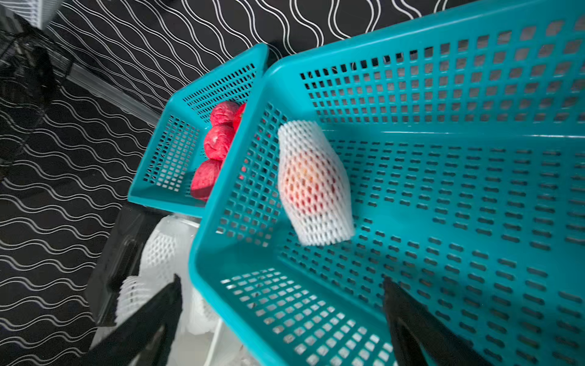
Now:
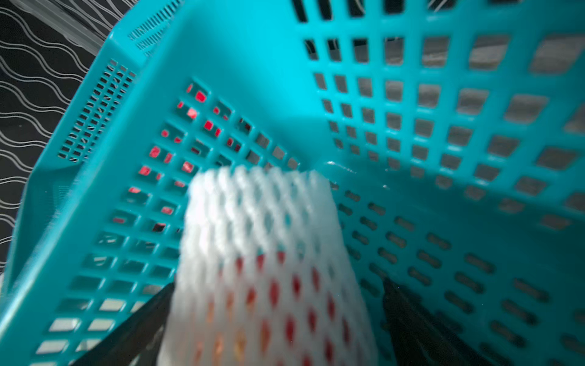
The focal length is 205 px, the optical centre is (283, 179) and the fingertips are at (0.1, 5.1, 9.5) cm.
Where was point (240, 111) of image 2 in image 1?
[282, 112]
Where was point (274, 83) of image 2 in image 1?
[293, 102]
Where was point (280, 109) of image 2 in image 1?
[295, 112]
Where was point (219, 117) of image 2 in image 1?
[276, 115]
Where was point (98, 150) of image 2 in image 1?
[243, 130]
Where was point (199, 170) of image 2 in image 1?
[271, 135]
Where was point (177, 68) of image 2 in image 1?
[264, 99]
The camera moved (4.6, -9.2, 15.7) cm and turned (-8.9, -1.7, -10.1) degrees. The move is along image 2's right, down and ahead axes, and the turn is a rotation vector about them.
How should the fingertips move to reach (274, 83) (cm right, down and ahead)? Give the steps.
Match in image 1: (293, 102)
Lens distortion: small, but non-square pixels can throw off triangulation
Depth ≈ 10.3 cm
Right of the camera ≈ -0.4 cm
Down from the camera ≈ -4.5 cm
From the fingertips = (right, down, depth) - fingertips = (-0.4, -4.5, 10.3) - (0.1, 5.1, 9.5) = (-0.5, -9.6, 0.8) cm
Between the fingers? no
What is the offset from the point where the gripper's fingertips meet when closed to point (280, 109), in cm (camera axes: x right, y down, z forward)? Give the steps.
Match in image 1: (295, 112)
Lens distortion: small, but non-square pixels can throw off triangulation
Depth ≈ 11.4 cm
Right of the camera ≈ -0.2 cm
Down from the camera ≈ -3.6 cm
From the fingertips = (right, down, depth) - fingertips = (-0.2, -3.6, 11.4) - (0.1, 5.1, 9.5) = (-0.3, -8.7, 1.9) cm
Between the fingers? no
